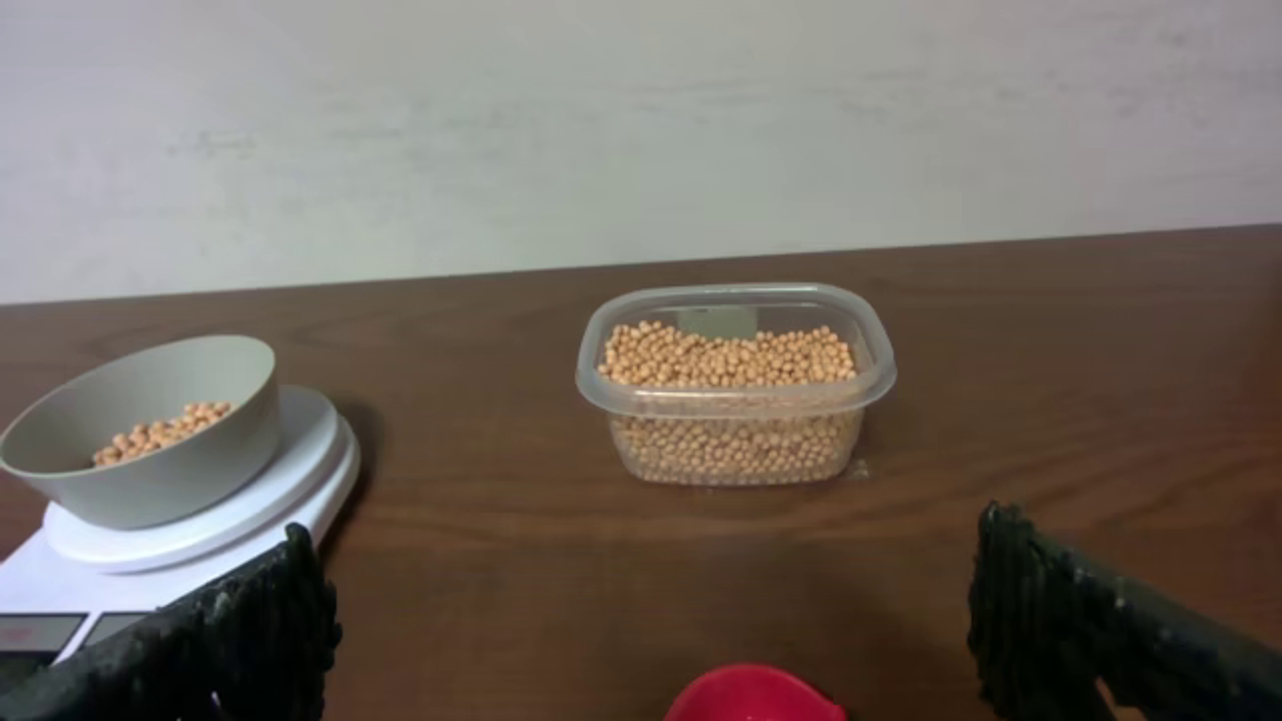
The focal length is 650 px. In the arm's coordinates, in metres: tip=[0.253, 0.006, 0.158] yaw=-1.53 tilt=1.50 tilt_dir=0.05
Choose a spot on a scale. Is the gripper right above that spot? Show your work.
Scale: pixel (91, 577)
Going straight down, the gripper lands: below the image
Offset right in the image: about -0.273 m
Offset up in the image: about 0.148 m
Image right, in the arm's axes = (cos(yaw), sin(yaw)) = (cos(-1.53), sin(-1.53)) = (0.041, -0.999)
Image up, in the arm's axes = (-sin(yaw), cos(yaw)) = (0.999, 0.041)
Move = offset right * image right + offset up * image up = -0.273 * (0.041, -0.999) + 0.148 * (0.999, 0.041) = (0.137, 0.279) m
Goal = tip + move = (0.253, 0.006) + (0.137, 0.279) = (0.390, 0.285) m
Length of the move = sqrt(0.137^2 + 0.279^2) = 0.311 m
Lined up (within 0.02 m)? 0.311 >= 0.02, so no
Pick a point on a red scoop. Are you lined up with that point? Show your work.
Red scoop: pixel (746, 691)
Going straight down, the gripper lands: below the image
Offset right in the image: about 0.025 m
Offset up in the image: about 0.070 m
Image right, in the arm's axes = (cos(yaw), sin(yaw)) = (cos(-1.53), sin(-1.53)) = (0.041, -0.999)
Image up, in the arm's axes = (-sin(yaw), cos(yaw)) = (0.999, 0.041)
Move = offset right * image right + offset up * image up = 0.025 * (0.041, -0.999) + 0.070 * (0.999, 0.041) = (0.071, -0.022) m
Goal = tip + move = (0.253, 0.006) + (0.071, -0.022) = (0.324, -0.016) m
Length of the move = sqrt(0.071^2 + (-0.022)^2) = 0.074 m
Lined up (within 0.02 m)? 0.074 >= 0.02, so no
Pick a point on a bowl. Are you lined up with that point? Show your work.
Bowl: pixel (153, 489)
Going straight down, the gripper lands: below the image
Offset right in the image: about -0.225 m
Offset up in the image: about 0.154 m
Image right, in the arm's axes = (cos(yaw), sin(yaw)) = (cos(-1.53), sin(-1.53)) = (0.041, -0.999)
Image up, in the arm's axes = (-sin(yaw), cos(yaw)) = (0.999, 0.041)
Move = offset right * image right + offset up * image up = -0.225 * (0.041, -0.999) + 0.154 * (0.999, 0.041) = (0.145, 0.231) m
Goal = tip + move = (0.253, 0.006) + (0.145, 0.231) = (0.398, 0.237) m
Length of the move = sqrt(0.145^2 + 0.231^2) = 0.273 m
Lined up (within 0.02 m)? 0.273 >= 0.02, so no
